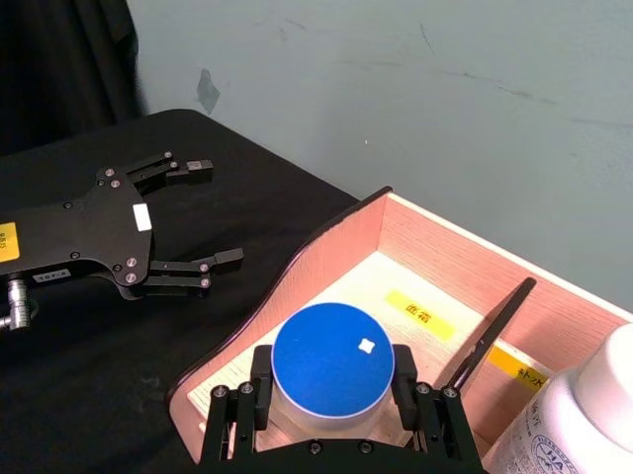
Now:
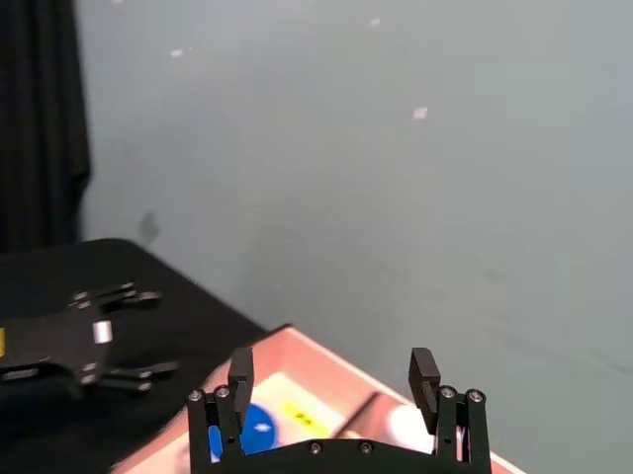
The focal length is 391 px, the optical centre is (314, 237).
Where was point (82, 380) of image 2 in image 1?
[125, 280]
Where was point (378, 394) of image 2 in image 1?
[534, 281]
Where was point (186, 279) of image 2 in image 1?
[256, 147]
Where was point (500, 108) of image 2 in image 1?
out of view
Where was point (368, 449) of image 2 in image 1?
on the gripper
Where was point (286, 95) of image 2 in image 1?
out of view
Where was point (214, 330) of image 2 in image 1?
[293, 202]
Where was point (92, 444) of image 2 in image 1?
[172, 337]
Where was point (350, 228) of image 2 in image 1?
[470, 40]
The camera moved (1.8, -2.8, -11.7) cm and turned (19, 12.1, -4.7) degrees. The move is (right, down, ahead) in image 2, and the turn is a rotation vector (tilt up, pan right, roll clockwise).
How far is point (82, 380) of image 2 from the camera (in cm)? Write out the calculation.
Same point in image 1: (125, 280)
Lens distortion: small
Corrected for the turn = (125, 280) rotated by (-19, -12.1, 4.7) degrees = (-28, 415)
Shift in x = -28 - 82 = -110 px
Pixels from centre = -28 - 314 = -342 px
Depth = (focal length * move right - pixels from centre * move ahead) / shift = (391 * 1.8 - (-342) * (-11.7)) / (-110) = (703.8 - 4001.4) / (-110) = -3297.6 / (-110) = 30.0 cm
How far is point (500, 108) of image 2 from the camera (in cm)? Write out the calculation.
Same point in image 1: out of view, so can't triangulate
Estimated depth ~ 37.5 cm
